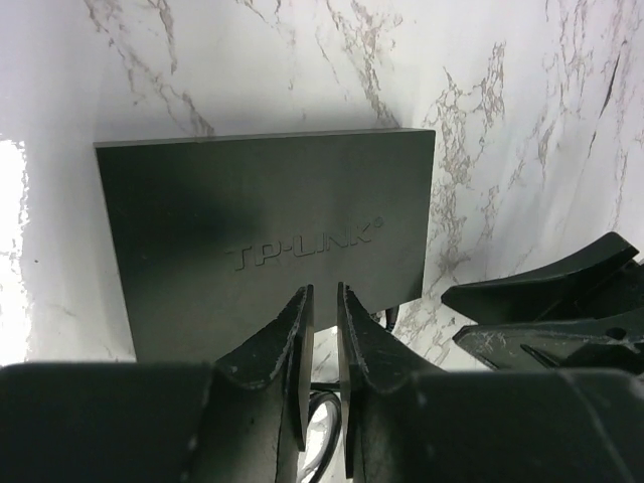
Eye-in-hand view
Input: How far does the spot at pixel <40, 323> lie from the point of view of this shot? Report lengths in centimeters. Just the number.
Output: 15.9
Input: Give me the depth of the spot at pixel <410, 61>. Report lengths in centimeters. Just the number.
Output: 21.7
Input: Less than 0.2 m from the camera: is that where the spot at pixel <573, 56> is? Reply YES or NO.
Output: NO
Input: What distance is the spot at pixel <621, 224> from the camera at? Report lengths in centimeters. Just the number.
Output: 42.3
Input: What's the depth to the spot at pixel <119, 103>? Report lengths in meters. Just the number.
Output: 0.152
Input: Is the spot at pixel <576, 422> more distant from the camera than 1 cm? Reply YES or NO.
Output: YES
